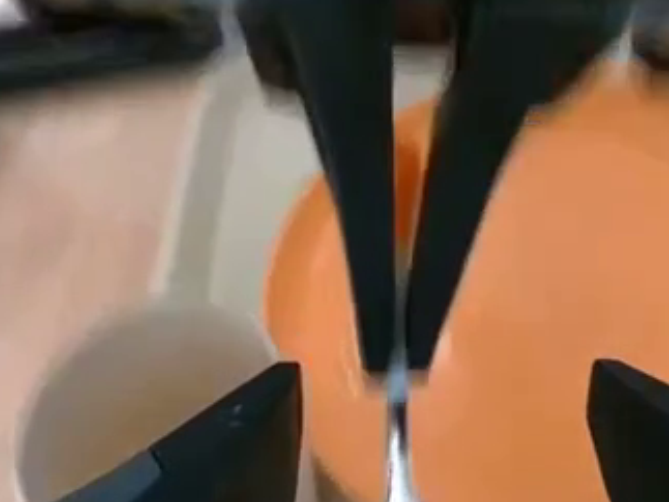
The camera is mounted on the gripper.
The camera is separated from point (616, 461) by 9 centimetres.
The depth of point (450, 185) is 13 centimetres.
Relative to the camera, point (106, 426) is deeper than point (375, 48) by 9 centimetres.
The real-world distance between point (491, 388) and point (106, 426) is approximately 15 centimetres.
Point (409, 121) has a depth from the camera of 34 centimetres.
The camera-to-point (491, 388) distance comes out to 28 centimetres.
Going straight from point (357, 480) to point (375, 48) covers 16 centimetres.
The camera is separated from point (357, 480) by 24 centimetres.
